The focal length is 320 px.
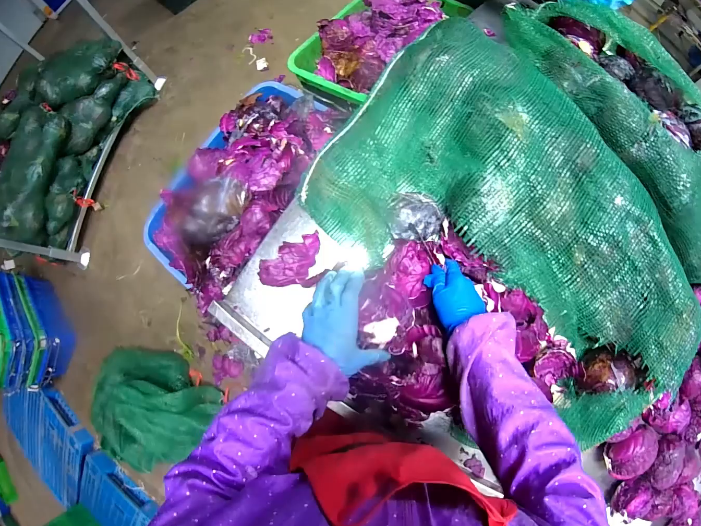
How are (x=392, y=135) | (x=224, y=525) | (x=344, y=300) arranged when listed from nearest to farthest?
(x=224, y=525), (x=344, y=300), (x=392, y=135)

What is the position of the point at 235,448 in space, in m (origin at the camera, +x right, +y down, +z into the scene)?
(-0.127, 0.193, 0.286)

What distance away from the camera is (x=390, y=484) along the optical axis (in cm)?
20.8

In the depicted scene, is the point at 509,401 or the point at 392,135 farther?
the point at 392,135

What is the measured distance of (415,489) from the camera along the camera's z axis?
23.8 cm

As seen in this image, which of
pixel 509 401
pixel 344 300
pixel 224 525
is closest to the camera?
pixel 224 525

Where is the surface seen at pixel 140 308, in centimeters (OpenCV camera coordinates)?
(-100.1, 19.6, 128.0)

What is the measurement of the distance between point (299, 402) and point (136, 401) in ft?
3.572

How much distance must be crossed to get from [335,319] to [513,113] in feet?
1.316

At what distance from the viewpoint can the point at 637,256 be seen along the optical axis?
13.03 inches

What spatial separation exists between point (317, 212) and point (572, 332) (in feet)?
1.606

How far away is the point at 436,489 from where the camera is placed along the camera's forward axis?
24.1cm

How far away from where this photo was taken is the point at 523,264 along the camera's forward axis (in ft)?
1.444

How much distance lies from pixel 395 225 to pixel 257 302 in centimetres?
26.6

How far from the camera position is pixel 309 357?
346 millimetres

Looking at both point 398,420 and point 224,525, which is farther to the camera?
point 398,420

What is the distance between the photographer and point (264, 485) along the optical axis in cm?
24.3

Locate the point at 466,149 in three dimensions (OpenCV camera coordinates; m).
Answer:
(0.174, -0.176, 0.451)

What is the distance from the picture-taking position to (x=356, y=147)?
1.555ft

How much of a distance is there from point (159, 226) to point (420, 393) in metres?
0.763

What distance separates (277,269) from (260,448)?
0.297 metres

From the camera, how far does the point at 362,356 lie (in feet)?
1.269
